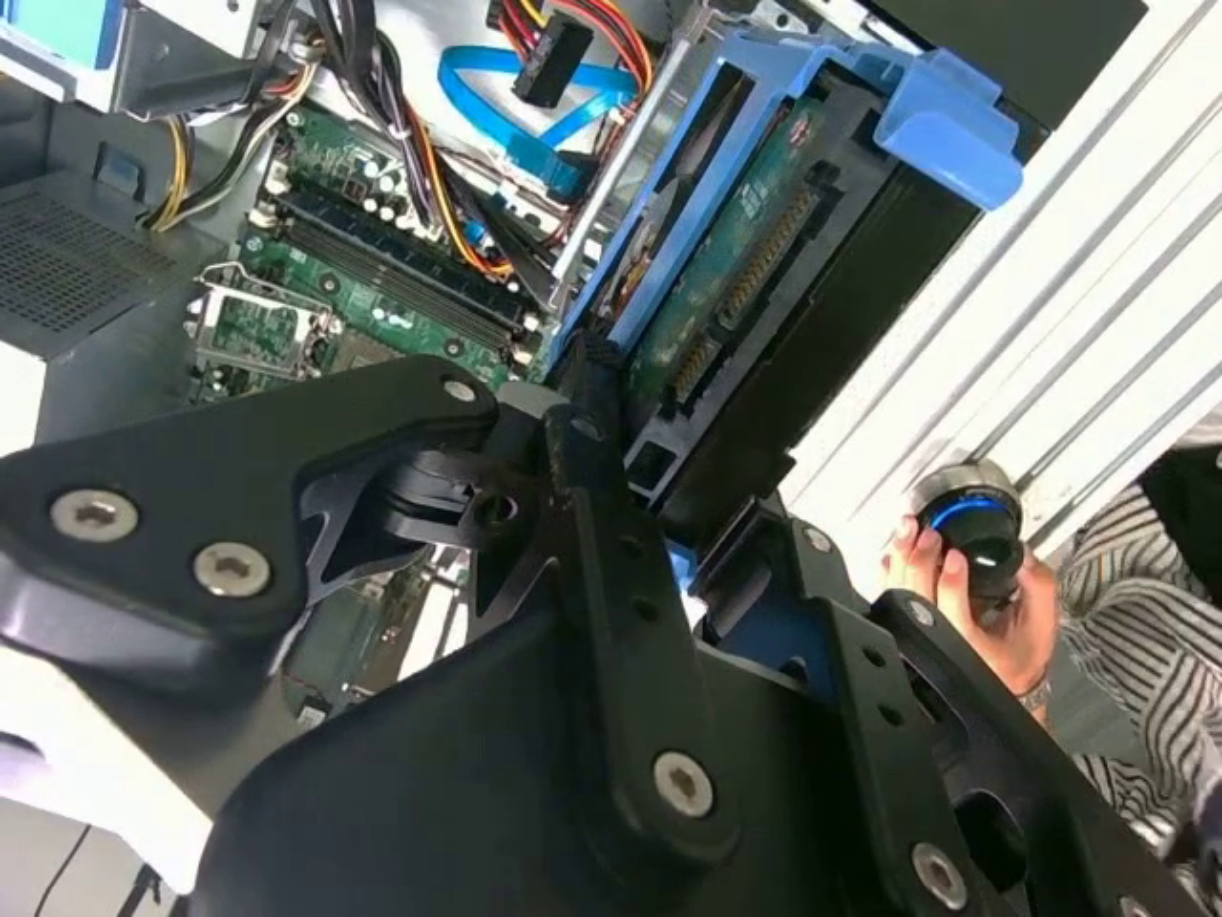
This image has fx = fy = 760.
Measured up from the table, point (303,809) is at 38 centimeters.
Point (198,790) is 37 centimeters above the table.
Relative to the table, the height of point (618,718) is 36 centimeters.
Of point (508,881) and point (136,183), point (136,183) is lower.
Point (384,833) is 38 centimeters above the table.
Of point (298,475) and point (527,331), point (527,331) is lower.
